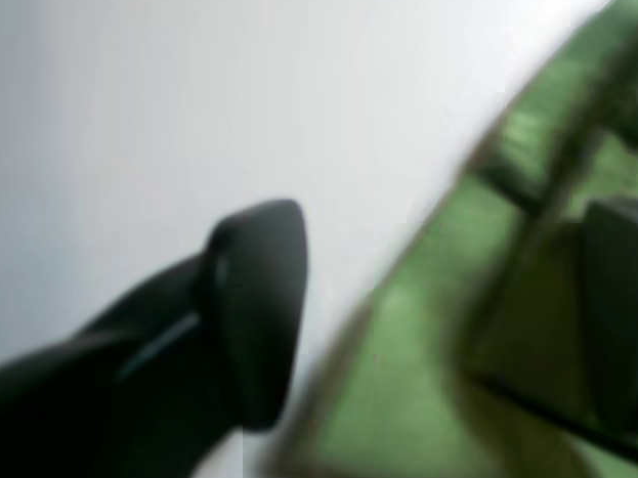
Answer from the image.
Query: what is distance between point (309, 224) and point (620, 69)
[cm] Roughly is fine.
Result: approx. 9 centimeters
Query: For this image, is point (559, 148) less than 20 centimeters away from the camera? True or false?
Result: true
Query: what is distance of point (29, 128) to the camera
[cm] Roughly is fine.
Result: approx. 15 centimeters
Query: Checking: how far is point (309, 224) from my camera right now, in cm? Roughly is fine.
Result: approx. 14 centimeters
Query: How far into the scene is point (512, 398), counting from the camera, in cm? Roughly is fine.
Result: approx. 12 centimeters
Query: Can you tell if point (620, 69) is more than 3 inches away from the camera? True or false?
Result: true
